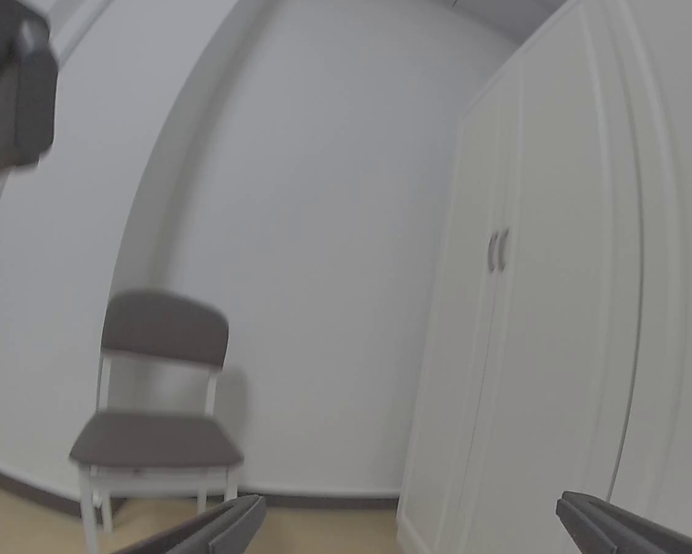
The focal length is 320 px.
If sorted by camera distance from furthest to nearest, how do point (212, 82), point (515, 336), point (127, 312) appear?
point (212, 82) > point (127, 312) > point (515, 336)

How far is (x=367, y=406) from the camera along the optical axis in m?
1.236

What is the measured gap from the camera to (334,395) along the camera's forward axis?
48.15 inches

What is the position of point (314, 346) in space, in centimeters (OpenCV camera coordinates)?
(-13.0, 26.7, 124.2)

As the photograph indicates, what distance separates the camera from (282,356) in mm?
1217

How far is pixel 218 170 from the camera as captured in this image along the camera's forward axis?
1294 millimetres

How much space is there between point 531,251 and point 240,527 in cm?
73.6

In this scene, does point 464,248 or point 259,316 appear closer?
point 464,248

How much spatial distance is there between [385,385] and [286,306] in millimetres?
517

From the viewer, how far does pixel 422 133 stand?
148.8cm

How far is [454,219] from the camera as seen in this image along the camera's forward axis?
1099 mm

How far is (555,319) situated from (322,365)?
91.4 centimetres

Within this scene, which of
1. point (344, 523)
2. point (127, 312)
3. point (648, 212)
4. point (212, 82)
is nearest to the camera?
point (648, 212)

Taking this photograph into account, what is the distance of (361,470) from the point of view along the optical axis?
1.184 metres

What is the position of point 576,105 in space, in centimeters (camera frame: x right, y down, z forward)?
(48.8, -41.4, 57.2)

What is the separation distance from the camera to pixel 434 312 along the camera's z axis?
1.085m

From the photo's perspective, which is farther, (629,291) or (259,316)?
(259,316)

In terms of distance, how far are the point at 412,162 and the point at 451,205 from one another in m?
0.403

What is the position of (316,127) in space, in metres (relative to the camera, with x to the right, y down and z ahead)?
(-0.143, -0.657, 1.396)

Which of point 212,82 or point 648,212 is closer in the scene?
point 648,212

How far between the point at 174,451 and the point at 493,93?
1.430m

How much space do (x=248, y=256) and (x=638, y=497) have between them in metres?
1.322

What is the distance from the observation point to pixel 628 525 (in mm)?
41
